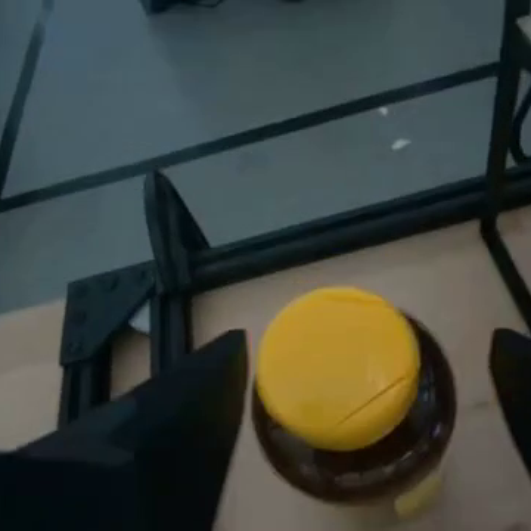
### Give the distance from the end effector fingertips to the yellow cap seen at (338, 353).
1.5 cm.

